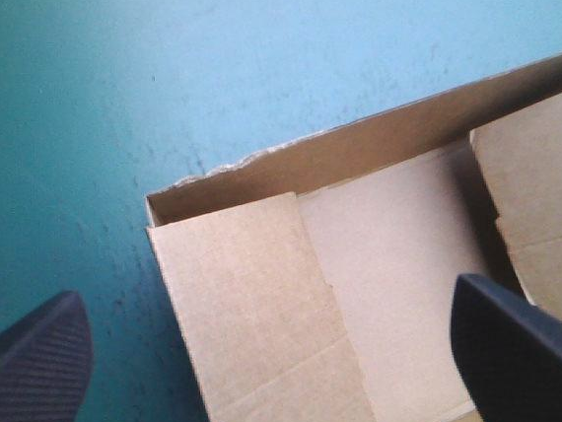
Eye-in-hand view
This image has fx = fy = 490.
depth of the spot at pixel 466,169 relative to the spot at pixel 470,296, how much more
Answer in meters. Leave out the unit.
0.265
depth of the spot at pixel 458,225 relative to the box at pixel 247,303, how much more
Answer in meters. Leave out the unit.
0.127
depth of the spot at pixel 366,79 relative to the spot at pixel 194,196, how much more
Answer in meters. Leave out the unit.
0.110
